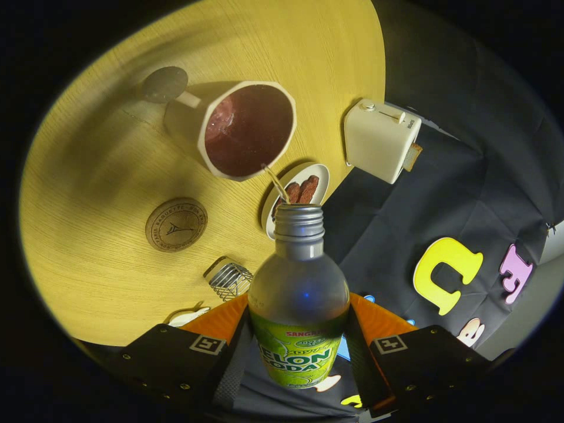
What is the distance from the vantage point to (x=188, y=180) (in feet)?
0.694

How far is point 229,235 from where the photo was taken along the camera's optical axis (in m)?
0.339

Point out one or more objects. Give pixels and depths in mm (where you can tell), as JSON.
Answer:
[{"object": "worktop", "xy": [97, 176]}, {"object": "bottle", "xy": [298, 306], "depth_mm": 88}, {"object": "cup", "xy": [241, 129]}, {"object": "coaster", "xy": [177, 225], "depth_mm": 230}]

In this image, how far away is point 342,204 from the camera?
2.064 feet

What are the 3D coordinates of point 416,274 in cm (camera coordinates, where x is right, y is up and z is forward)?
(45.3, -24.2, 50.4)

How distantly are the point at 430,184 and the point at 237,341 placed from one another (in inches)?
30.37

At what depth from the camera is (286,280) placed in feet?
0.309

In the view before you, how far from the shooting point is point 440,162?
0.557m

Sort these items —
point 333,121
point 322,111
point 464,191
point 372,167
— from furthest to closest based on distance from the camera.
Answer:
point 464,191
point 372,167
point 333,121
point 322,111

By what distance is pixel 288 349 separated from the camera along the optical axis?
8.8cm

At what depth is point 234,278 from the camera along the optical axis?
1.171 ft

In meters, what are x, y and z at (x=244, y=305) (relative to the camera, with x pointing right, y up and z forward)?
(-0.028, -0.074, 0.116)

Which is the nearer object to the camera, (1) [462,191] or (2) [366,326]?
(2) [366,326]

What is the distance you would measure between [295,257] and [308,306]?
31mm

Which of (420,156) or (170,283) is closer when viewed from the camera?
(170,283)

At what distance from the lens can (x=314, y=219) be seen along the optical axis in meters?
0.099

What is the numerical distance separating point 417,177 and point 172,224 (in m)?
0.749

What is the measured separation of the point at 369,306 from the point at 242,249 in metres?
0.331
